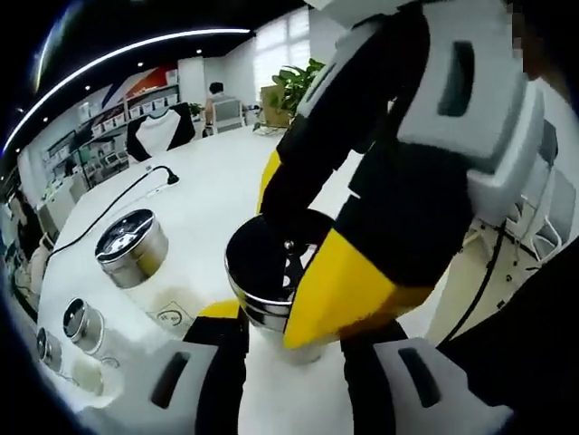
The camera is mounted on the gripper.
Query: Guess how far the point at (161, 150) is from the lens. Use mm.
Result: Around 860 millimetres.
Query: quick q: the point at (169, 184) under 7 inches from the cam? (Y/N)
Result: N
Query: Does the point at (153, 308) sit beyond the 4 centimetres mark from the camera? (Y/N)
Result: Y
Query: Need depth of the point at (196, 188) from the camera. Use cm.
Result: The depth is 39.8 centimetres.
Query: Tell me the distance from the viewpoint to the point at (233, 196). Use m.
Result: Depth: 0.358 metres.
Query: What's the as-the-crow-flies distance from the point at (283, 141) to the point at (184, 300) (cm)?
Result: Just about 12.6 centimetres.
